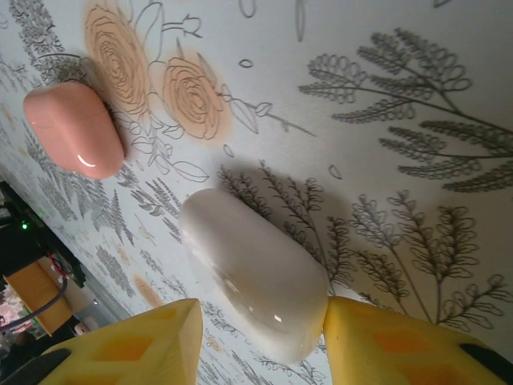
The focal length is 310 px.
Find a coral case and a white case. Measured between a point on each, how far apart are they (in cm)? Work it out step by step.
Coral case: at (74, 128), depth ≈ 12.8 cm
White case: at (252, 257), depth ≈ 8.9 cm
Offset in the image plane ≈ 8.6 cm
Depth offset = 12.8 − 8.9 = 3.9 cm
Straight-line distance = √(offset in the image plane² + depth offset²) = √(8.6² + 3.9²) = 9.4 cm
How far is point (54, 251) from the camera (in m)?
0.421
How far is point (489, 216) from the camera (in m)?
0.061
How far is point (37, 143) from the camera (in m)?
0.246
